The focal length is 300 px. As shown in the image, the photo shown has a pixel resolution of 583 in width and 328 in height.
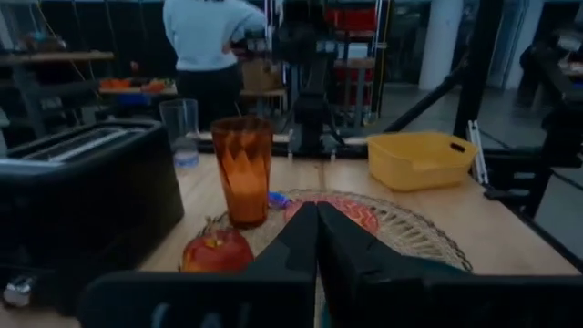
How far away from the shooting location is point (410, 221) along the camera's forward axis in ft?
1.53

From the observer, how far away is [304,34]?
47.8 cm

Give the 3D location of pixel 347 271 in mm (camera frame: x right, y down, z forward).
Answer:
(12, 23, 66)

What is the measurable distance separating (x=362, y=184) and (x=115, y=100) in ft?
10.37

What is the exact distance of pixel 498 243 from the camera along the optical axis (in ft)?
1.40

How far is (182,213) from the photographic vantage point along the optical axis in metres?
0.49

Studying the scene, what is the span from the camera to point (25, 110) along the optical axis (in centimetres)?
295.9

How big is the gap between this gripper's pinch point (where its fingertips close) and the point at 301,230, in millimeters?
31

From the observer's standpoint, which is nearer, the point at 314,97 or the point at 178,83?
the point at 314,97

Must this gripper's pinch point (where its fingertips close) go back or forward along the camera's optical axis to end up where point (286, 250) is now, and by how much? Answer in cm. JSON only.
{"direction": "back", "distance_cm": 4.1}

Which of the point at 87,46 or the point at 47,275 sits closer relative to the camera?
the point at 47,275

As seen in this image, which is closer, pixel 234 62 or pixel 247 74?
pixel 234 62

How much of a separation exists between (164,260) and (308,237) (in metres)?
0.38

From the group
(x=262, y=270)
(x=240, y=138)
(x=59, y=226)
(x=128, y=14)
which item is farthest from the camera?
(x=128, y=14)

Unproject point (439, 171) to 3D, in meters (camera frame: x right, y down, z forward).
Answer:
(0.284, 0.010, 0.571)

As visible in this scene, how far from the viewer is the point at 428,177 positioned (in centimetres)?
57.0

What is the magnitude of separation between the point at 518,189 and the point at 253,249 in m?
0.68

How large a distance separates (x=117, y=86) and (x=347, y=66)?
2.26m

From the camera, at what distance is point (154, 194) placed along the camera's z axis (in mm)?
413

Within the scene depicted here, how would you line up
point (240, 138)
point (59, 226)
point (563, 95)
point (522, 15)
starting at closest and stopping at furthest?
point (59, 226)
point (240, 138)
point (563, 95)
point (522, 15)

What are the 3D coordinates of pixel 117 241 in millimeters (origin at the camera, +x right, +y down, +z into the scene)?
(-208, 89, 347)

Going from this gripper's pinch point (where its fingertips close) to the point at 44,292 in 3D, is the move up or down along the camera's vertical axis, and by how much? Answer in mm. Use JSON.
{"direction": "down", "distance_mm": 112}

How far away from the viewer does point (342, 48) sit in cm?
51.9

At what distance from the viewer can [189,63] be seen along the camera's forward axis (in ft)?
6.81

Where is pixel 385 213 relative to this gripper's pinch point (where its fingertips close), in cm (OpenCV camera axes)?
(14.4, 5.9, 38.2)

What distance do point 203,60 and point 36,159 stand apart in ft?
6.25

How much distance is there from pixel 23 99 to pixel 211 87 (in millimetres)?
2193
